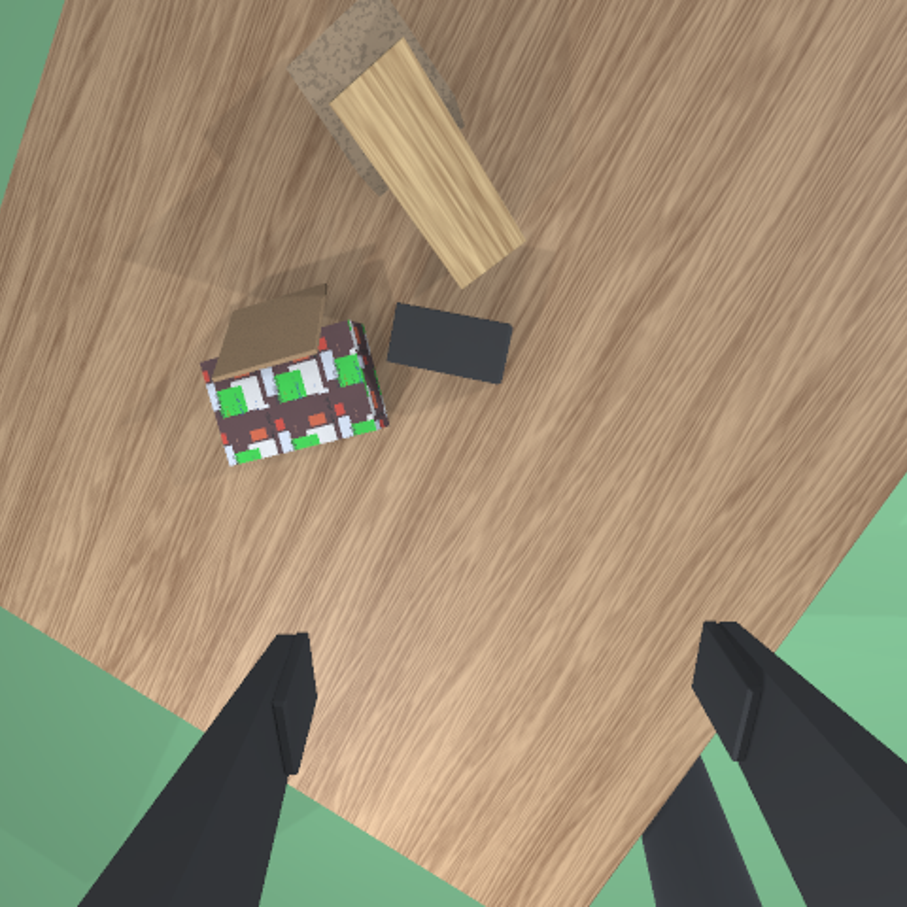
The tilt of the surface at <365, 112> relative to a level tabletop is 31°.
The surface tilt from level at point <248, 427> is 0°.
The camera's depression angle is 78°.
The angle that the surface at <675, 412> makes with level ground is 0°.
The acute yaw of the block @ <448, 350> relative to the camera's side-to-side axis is 11°.
